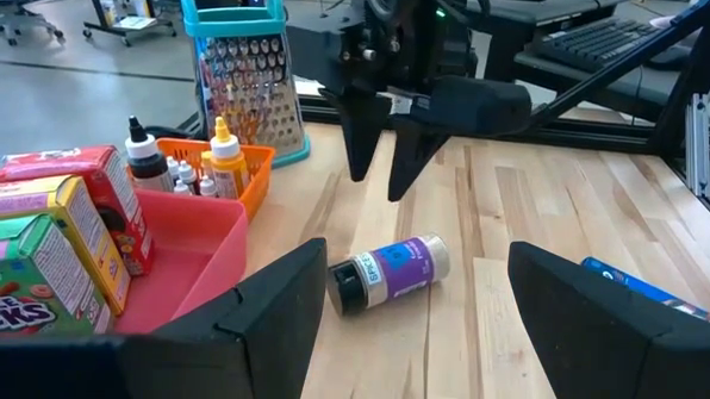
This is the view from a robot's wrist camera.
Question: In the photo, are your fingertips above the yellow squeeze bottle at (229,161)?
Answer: No.

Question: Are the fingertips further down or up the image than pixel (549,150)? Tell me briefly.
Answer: In the image, the fingertips appear further down.

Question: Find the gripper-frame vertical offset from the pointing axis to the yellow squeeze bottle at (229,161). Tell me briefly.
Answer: You'd move 5.6 cm down.

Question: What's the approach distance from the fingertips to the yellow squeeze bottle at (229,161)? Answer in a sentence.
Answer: The approach-axis offset between the TCP and the yellow squeeze bottle at (229,161) is 29.1 cm.

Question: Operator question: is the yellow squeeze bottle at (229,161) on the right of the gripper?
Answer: No.

